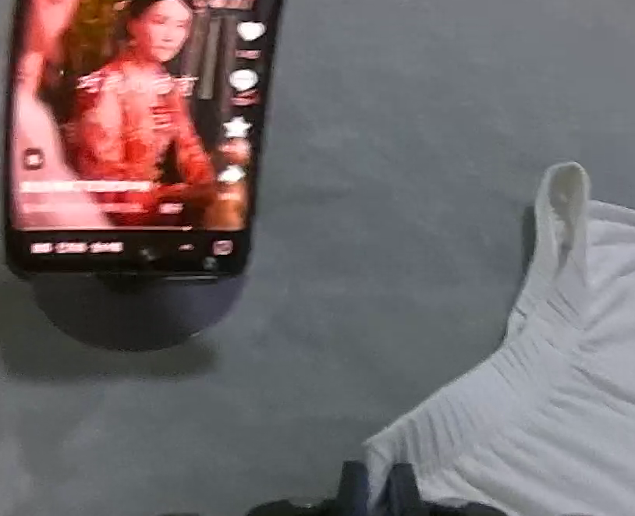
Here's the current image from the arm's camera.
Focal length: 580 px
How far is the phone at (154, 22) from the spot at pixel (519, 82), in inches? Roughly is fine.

Around 14 in.

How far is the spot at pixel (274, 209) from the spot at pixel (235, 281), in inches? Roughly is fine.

Around 2 in.

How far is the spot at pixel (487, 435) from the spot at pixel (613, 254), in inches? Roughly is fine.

Around 6 in.

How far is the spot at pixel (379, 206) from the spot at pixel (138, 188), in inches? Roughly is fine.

Around 5 in.

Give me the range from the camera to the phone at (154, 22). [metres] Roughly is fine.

Maybe 0.16 m.

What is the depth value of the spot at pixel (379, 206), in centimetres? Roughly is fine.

28 cm or so.

